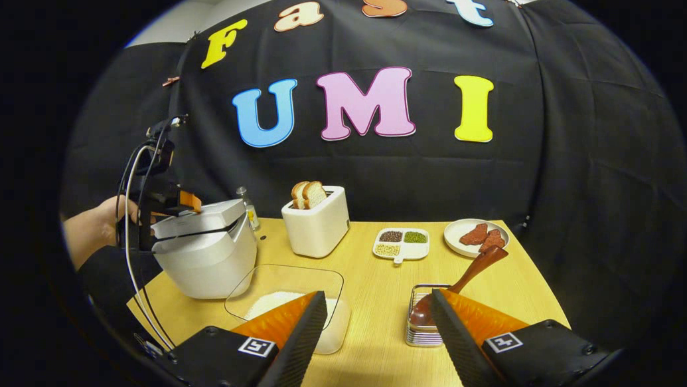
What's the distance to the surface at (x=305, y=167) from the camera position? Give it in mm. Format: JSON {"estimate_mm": 837}
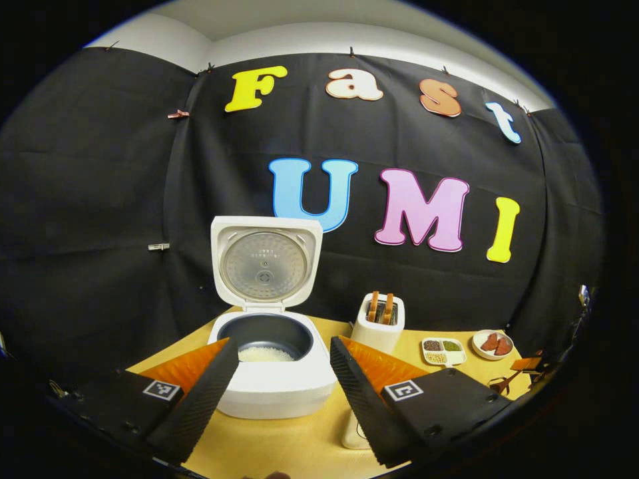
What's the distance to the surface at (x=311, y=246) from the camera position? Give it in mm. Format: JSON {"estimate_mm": 469}
